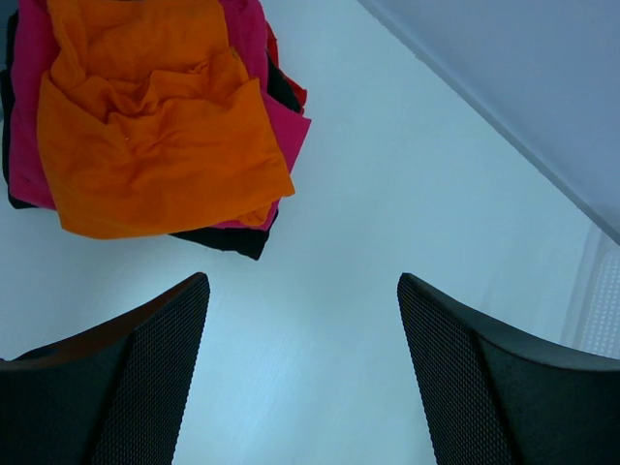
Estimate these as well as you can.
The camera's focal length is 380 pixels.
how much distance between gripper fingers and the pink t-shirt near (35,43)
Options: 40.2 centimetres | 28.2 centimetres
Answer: 28.2 centimetres
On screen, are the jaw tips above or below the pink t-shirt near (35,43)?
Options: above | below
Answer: below
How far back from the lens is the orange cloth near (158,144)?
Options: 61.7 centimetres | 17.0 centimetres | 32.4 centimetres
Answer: 32.4 centimetres
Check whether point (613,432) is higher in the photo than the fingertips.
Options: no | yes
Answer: no
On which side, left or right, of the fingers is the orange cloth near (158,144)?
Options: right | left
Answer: left
